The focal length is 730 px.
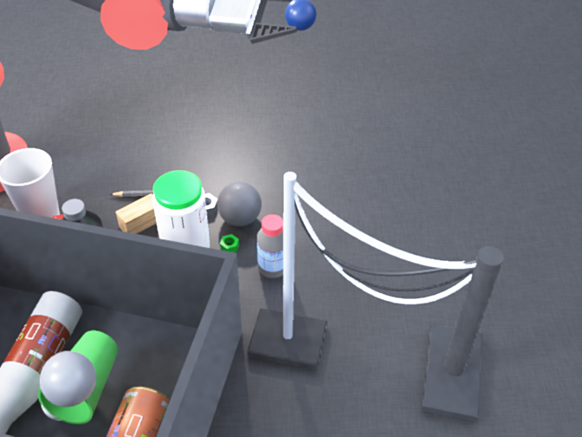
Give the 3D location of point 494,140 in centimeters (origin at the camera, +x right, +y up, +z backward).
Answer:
(36.0, 13.8, -130.4)

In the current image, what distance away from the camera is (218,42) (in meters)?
1.508

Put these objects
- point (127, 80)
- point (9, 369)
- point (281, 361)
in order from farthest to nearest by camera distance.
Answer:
1. point (127, 80)
2. point (281, 361)
3. point (9, 369)

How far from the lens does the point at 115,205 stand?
118.4 centimetres

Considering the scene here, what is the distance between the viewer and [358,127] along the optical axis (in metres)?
1.324

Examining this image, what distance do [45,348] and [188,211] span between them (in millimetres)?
264

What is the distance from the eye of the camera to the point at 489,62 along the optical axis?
146.4 centimetres

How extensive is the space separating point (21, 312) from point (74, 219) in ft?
0.545

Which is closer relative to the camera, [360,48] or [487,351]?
[487,351]

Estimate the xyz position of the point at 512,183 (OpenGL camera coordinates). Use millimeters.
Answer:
(367, 58, -1229)

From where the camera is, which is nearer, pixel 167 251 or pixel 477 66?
pixel 167 251

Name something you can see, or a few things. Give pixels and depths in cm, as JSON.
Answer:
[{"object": "ball", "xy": [239, 204], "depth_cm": 110.6}, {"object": "jar", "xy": [181, 208], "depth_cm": 100.9}, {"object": "cup", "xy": [27, 171], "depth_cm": 113.0}, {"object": "block", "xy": [137, 215], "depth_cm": 112.2}]

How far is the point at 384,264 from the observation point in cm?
110.7

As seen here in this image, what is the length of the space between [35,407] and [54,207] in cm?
33.3

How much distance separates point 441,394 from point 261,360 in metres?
0.239

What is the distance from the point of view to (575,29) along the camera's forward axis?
1.545 meters

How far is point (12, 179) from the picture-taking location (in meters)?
1.117

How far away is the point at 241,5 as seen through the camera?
1.011m
